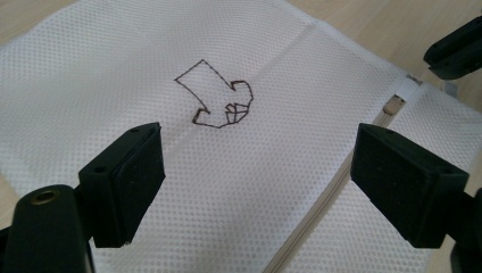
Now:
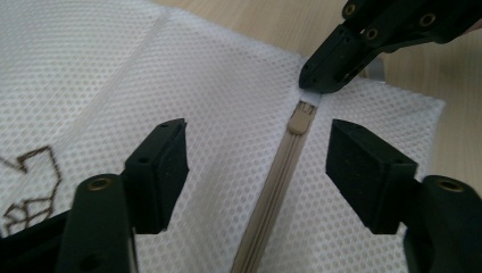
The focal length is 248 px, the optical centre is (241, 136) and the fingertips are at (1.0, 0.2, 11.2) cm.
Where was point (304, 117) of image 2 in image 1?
[396, 105]
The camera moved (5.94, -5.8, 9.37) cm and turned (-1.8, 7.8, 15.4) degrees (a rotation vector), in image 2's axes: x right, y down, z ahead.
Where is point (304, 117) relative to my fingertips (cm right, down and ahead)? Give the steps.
Same point in image 1: (396, 105)
Lens distortion: small
Corrected for the turn = (396, 105) rotated by (1.8, -7.8, -15.4) degrees = (340, 66)
Shift in y = 66 - 117 = -51 px
Pixels from centre = 66 - 136 = -70 px
Depth = (focal length · move down - pixels from centre · move ahead) / shift = (248 · (-5.8) - (-70) · 9.37) / (-51) = (-1438.4 - (-655.9)) / (-51) = -782.5 / (-51) = 15.3 cm
Right of the camera = (x - centre x) · depth / focal length = (304 - 241) · 15.3 / 248 = 3.9 cm
Down from the camera = (y - centre y) · depth / focal length = (117 - 136) · 15.3 / 248 = -1.2 cm
Offset = (right, down, depth) - fingertips = (3.9, -1.2, 15.3) - (1.0, 0.2, 11.2) = (2.9, -1.4, 4.1) cm
If I closed now, would that point be between the fingertips? no
